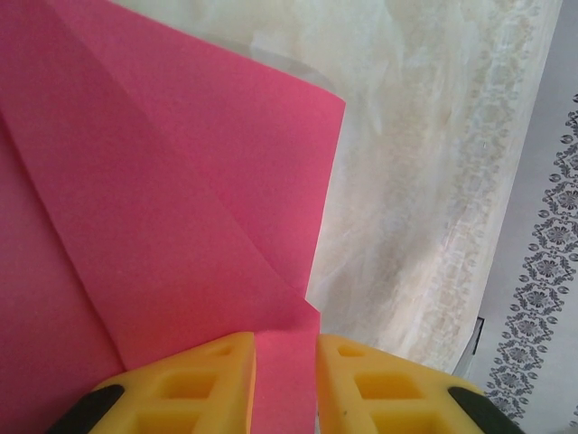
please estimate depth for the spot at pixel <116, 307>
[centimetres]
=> 6.3 cm.
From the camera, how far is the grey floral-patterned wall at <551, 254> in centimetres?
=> 58.3 cm.
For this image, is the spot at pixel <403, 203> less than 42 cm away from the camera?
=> Yes.
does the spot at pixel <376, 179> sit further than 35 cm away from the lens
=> No.
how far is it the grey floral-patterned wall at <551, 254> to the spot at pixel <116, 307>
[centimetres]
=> 70.5 cm.
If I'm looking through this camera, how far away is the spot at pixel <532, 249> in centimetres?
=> 59.6 cm.
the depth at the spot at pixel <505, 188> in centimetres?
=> 44.7 cm.
